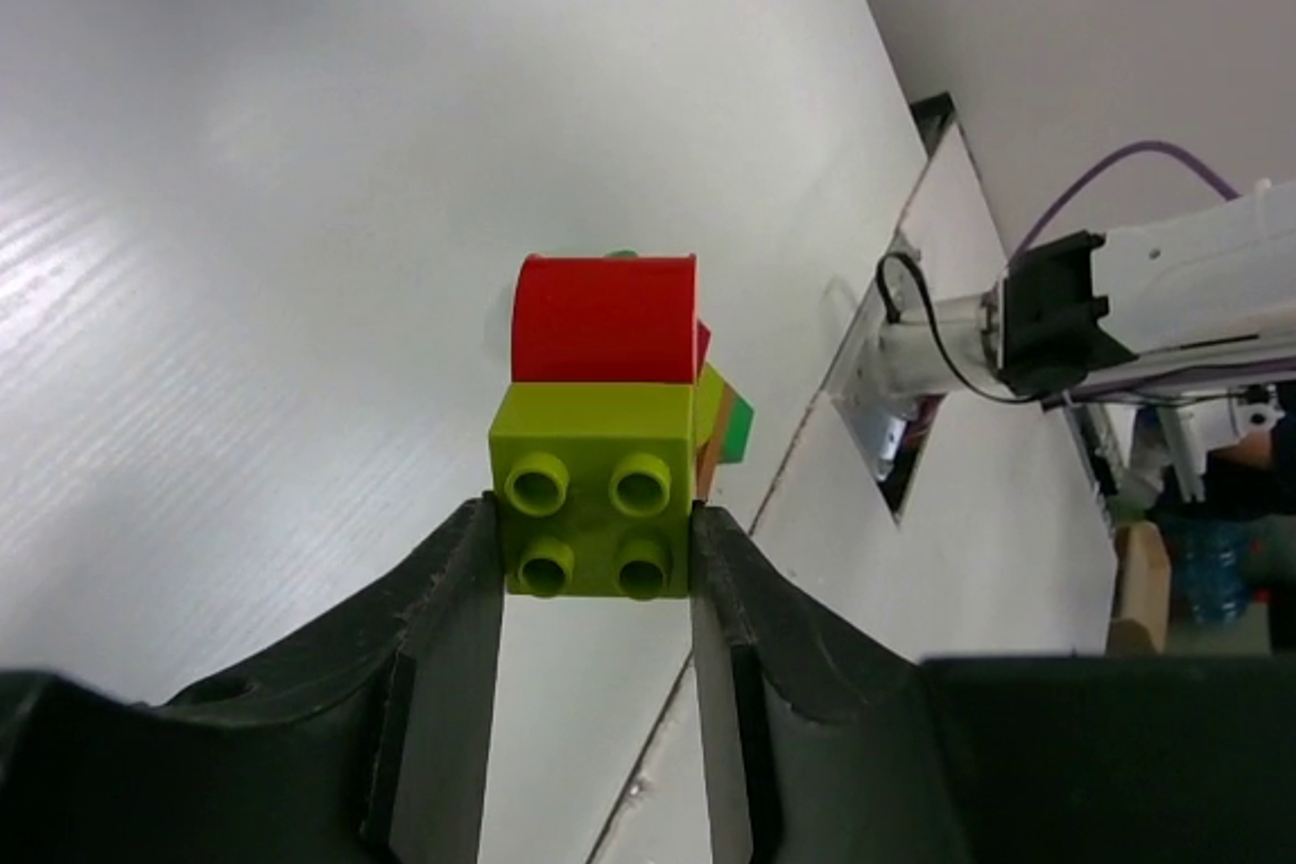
* **Euclidean the yellow-green lego near (591, 458)–the red lego near (595, 322):** 0.028m
* **the red lego near (595, 322) end-to-end length:** 0.032m
* **distance camera to the red lego near (595, 322):** 0.155m
* **width of the yellow-green lego near (591, 458):** 0.031m
